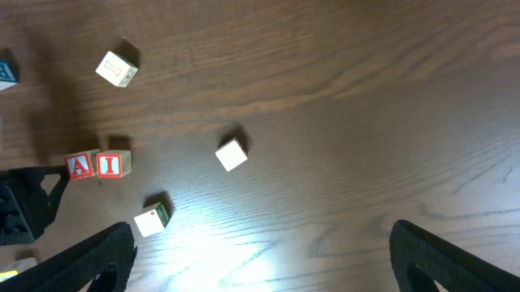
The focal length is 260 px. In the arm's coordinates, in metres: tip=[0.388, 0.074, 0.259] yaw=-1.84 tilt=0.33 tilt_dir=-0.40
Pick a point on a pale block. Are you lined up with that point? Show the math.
Pale block: pixel (230, 153)
Where the gripper would land: (249, 151)
Offset right in the image ≈ -0.025 m
Offset up in the image ≈ -0.001 m
Image right, in the arm's axes = (cos(yaw), sin(yaw)) = (cos(-1.84), sin(-1.84)) = (-0.266, -0.964)
Image up, in the arm's axes = (-sin(yaw), cos(yaw)) = (0.964, -0.266)
Move = offset right × image right + offset up × image up = -0.025 × (-0.266, -0.964) + (-0.001) × (0.964, -0.266) = (0.006, 0.024) m
New position = tip + move = (0.388, 0.074) + (0.006, 0.024) = (0.394, 0.098) m
Distance to move = √(0.006² + 0.024²) = 0.025 m
Lined up (within 0.02 m)? 0.025 ≥ 0.02, so no
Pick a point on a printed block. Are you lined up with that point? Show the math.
Printed block: pixel (82, 167)
Where the gripper would land: (249, 151)
Offset right in the image ≈ -0.206 m
Offset up in the image ≈ -0.017 m
Image right, in the arm's axes = (cos(yaw), sin(yaw)) = (cos(-1.84), sin(-1.84)) = (-0.266, -0.964)
Image up, in the arm's axes = (-sin(yaw), cos(yaw)) = (0.964, -0.266)
Move = offset right × image right + offset up × image up = -0.206 × (-0.266, -0.964) + (-0.017) × (0.964, -0.266) = (0.038, 0.203) m
New position = tip + move = (0.388, 0.074) + (0.038, 0.203) = (0.426, 0.277) m
Distance to move = √(0.038² + 0.203²) = 0.207 m
Lined up (within 0.02 m)? 0.207 ≥ 0.02, so no
